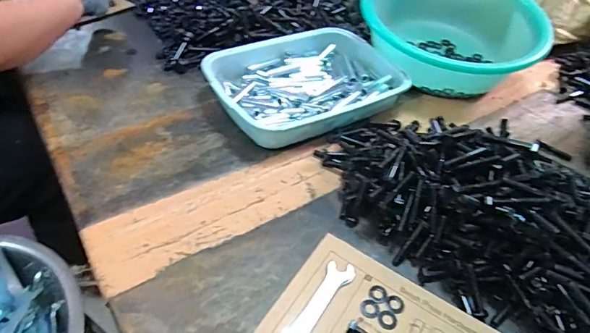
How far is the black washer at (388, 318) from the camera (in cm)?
41.5
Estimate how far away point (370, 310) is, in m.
0.42
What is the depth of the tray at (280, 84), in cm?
72.1
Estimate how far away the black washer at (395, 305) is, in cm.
42.7
